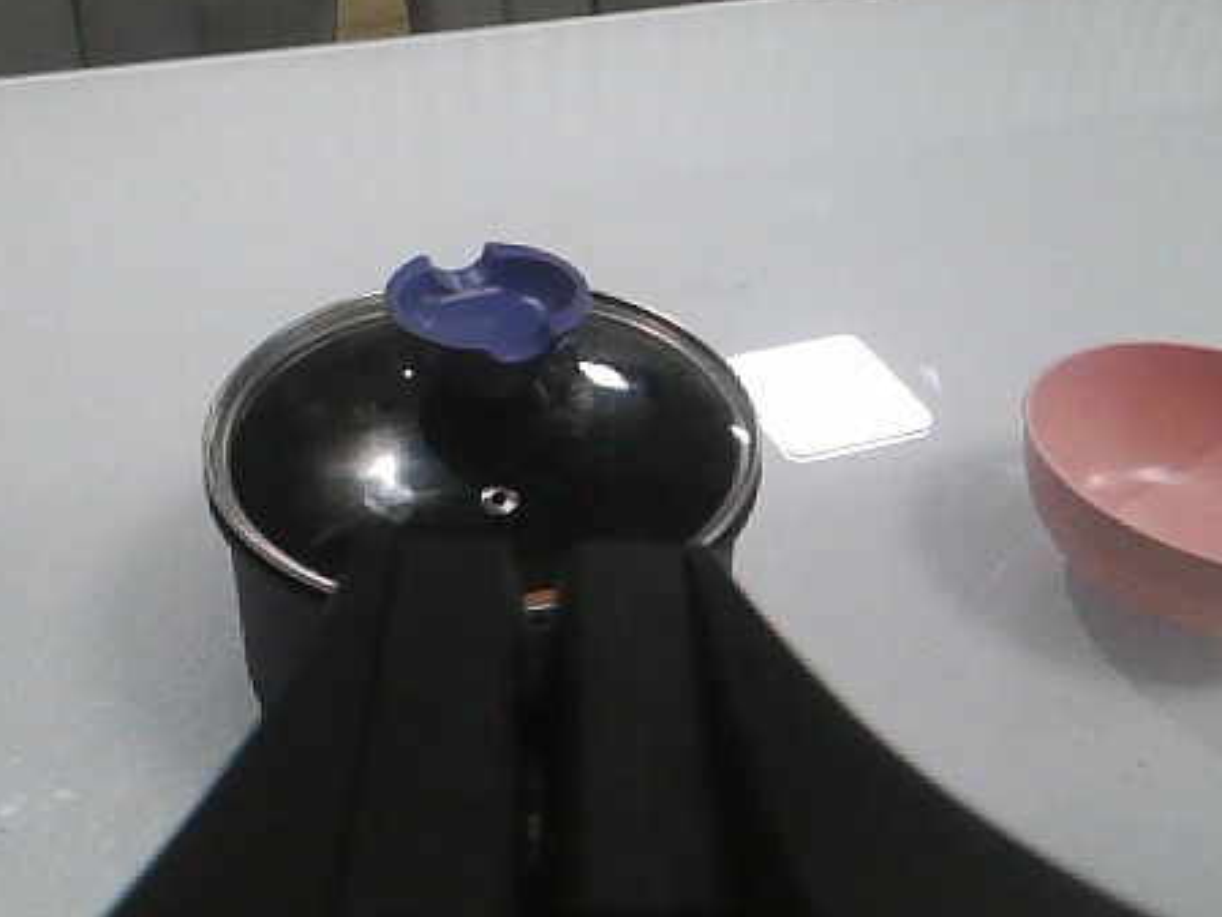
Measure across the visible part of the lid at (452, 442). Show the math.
True size: about 16.9 cm
Edge pixels: (208, 442), (757, 442)
Apparent size = 757 - 208 = 549 px
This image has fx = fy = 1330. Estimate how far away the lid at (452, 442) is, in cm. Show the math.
Depth = focal length * true size / apparent size = 1330 * 16.9 / 549 = 40.9 cm
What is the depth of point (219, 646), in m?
0.454
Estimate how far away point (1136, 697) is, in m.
0.441
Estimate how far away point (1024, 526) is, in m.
0.512
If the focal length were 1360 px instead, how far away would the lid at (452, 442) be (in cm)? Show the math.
Depth = focal length * true size / apparent size = 1360 * 16.9 / 549 = 41.9 cm
